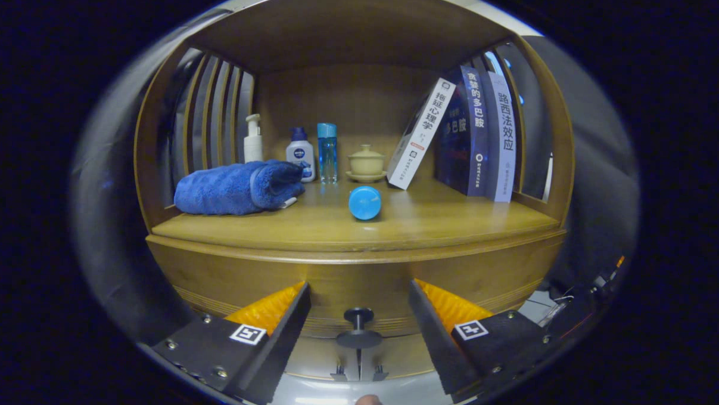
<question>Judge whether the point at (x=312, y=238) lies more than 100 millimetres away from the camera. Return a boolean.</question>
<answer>true</answer>
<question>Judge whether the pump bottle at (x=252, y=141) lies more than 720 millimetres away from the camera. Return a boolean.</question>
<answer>false</answer>
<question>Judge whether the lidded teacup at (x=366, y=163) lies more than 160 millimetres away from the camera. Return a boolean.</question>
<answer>true</answer>
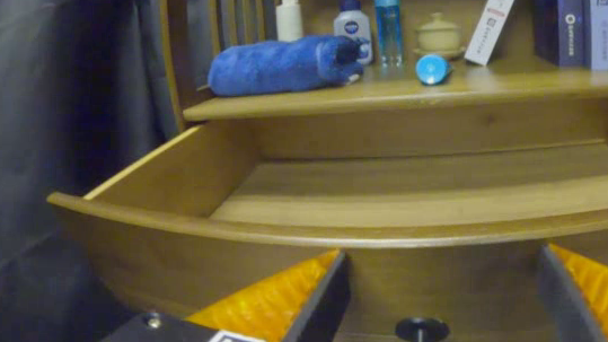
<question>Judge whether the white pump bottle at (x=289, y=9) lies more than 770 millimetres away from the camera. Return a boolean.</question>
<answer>false</answer>
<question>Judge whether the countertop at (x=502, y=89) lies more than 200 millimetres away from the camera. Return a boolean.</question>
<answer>true</answer>
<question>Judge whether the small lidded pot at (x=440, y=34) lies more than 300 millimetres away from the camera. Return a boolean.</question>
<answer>true</answer>
